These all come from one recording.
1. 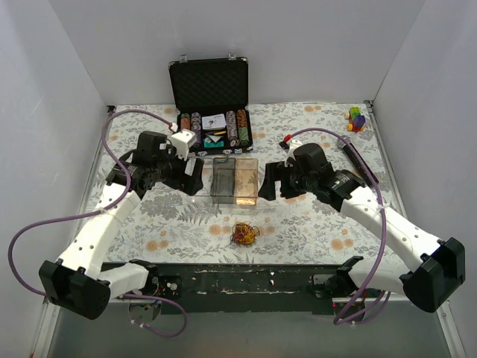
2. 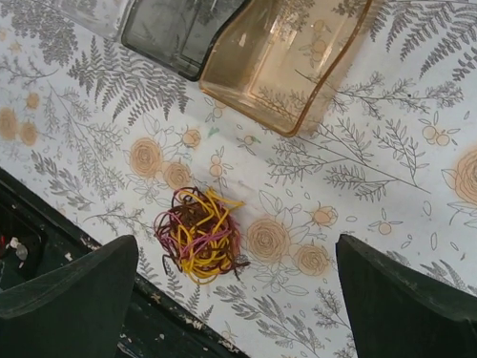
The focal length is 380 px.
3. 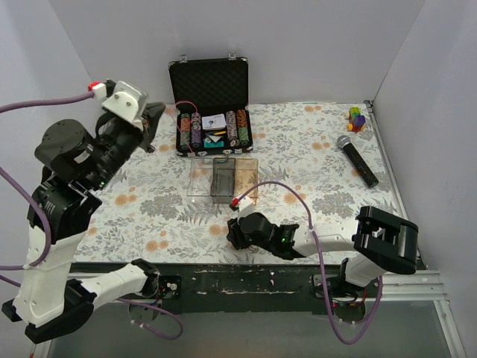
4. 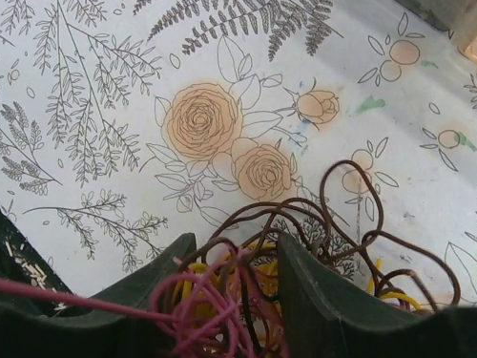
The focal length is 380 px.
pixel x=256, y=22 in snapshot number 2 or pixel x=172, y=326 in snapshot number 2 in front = Pixel x=256, y=22 in snapshot number 2.
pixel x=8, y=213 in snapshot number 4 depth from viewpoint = 21.1 cm.
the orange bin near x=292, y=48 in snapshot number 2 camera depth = 30.5 cm.
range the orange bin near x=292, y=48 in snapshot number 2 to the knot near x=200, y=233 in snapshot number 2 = 16.5 cm.
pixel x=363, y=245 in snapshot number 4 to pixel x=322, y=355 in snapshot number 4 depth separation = 9.5 cm.
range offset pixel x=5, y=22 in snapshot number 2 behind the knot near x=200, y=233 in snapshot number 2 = 15.7 cm.
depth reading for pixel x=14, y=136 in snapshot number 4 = 21.6 cm.
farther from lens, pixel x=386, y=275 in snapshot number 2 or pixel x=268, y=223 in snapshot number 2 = Pixel x=268, y=223 in snapshot number 2.
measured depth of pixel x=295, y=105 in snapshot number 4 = 17.7 cm.
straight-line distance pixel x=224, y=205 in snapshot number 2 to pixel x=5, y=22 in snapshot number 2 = 35.4 cm.
